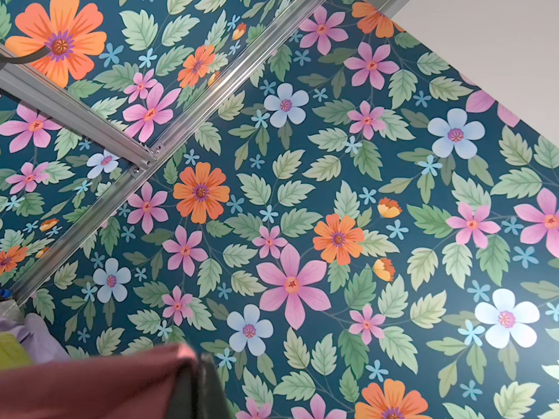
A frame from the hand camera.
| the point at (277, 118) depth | 0.702 m. |
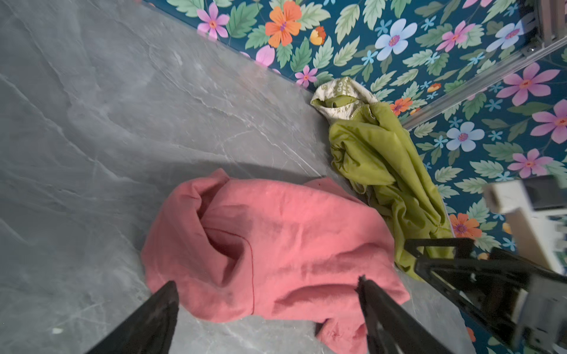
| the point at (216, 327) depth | 0.209 m. |
